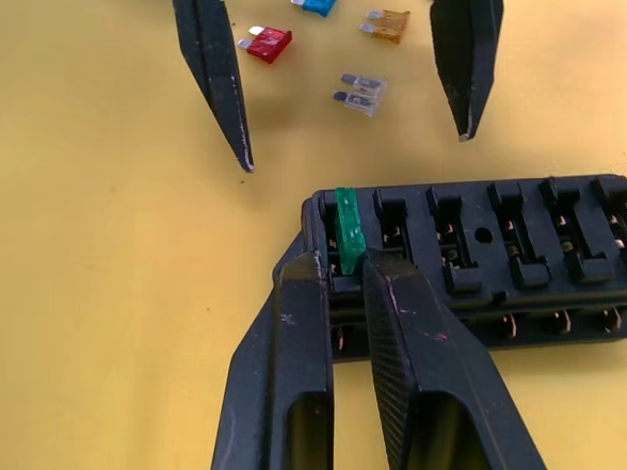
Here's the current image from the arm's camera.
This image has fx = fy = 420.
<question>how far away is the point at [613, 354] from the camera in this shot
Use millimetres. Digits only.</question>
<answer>125</answer>
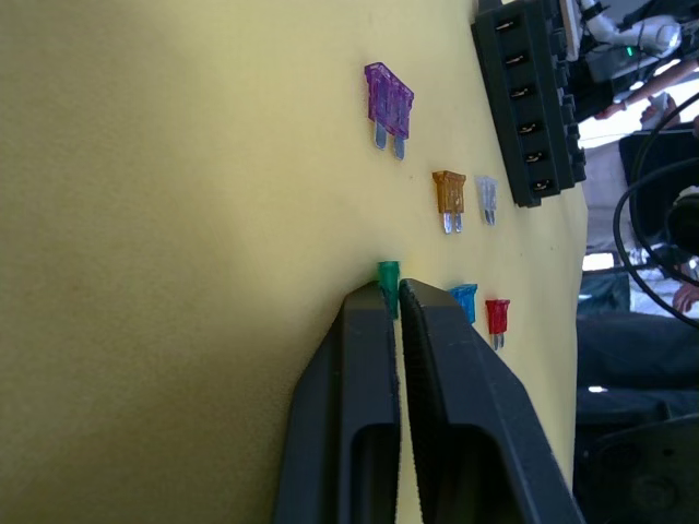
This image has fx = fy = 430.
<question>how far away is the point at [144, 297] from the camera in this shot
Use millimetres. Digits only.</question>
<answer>59</answer>
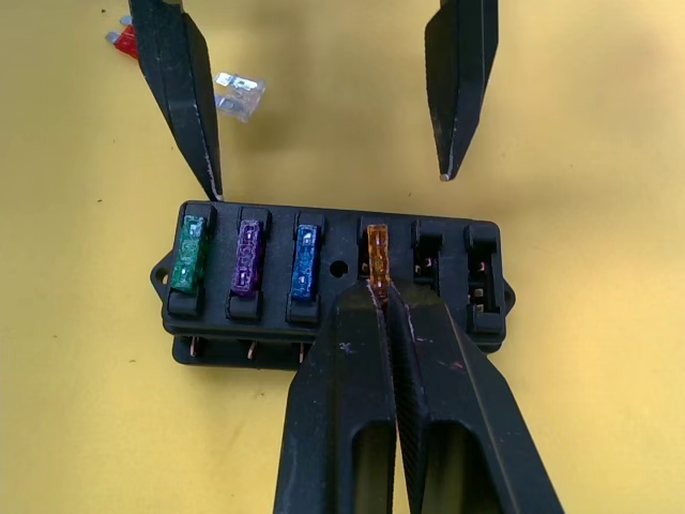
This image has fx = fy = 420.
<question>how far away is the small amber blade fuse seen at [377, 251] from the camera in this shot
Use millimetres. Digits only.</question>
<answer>110</answer>
